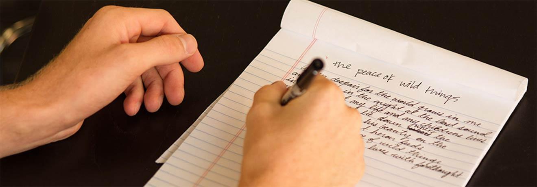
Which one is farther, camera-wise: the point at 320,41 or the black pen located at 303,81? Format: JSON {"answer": "point at 320,41"}
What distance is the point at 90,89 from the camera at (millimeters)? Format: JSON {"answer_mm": 748}
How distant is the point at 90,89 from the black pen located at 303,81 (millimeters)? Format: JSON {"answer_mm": 198}
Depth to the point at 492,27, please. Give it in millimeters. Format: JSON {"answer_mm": 899}
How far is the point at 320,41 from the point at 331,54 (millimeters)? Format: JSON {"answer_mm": 20}
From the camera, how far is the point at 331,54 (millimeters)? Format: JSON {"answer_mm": 843}
